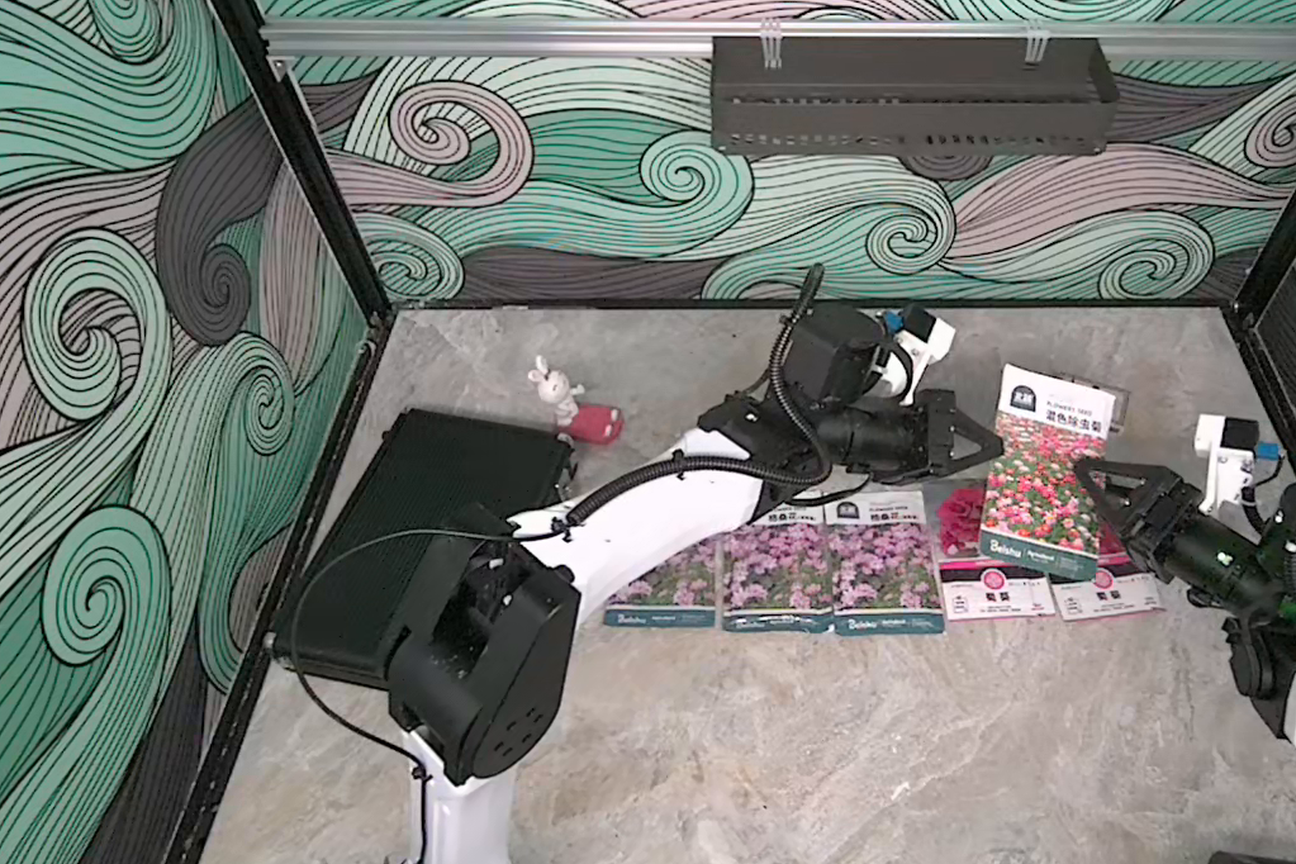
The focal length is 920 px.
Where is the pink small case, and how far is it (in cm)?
(592, 422), 110.2 cm
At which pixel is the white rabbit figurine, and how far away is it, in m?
(555, 385), 1.047 m
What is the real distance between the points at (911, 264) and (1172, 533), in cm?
58.5
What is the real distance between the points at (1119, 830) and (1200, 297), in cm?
74.5
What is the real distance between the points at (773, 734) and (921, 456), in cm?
33.1
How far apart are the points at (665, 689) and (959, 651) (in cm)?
29.6
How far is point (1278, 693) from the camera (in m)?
0.624
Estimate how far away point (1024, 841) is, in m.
0.811
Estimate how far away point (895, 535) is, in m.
1.003
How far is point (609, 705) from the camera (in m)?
0.893
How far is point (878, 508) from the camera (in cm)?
102.2
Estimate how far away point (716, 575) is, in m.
0.977
